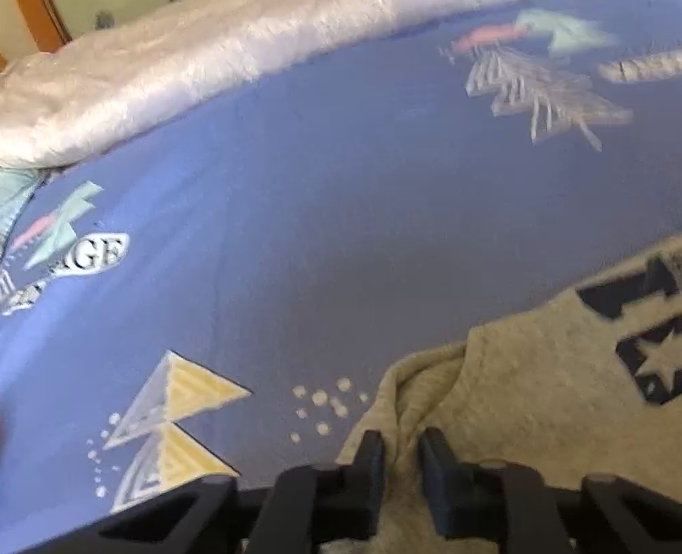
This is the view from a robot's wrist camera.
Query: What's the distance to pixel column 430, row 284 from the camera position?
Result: The depth of pixel column 430, row 284 is 23.2 centimetres.
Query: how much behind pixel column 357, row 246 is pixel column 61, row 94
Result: Behind pixel column 357, row 246, at a greater camera distance, sits pixel column 61, row 94, by 48.5 centimetres.
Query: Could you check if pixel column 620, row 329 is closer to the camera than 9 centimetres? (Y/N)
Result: N
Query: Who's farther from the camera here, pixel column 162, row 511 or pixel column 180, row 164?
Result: Checking pixel column 162, row 511 against pixel column 180, row 164, the farther from the camera turns out to be pixel column 180, row 164.
